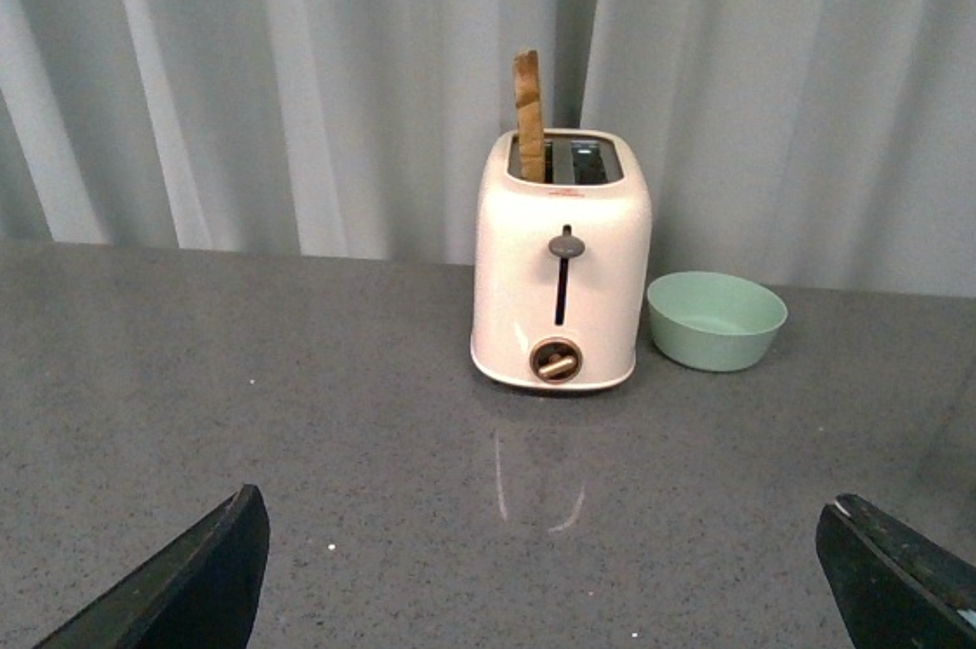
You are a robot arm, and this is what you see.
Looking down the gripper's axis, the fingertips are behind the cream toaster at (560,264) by 37 cm.
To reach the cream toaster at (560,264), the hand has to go right.
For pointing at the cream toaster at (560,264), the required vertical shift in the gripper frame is down.
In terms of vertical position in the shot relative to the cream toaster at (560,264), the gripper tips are further down.
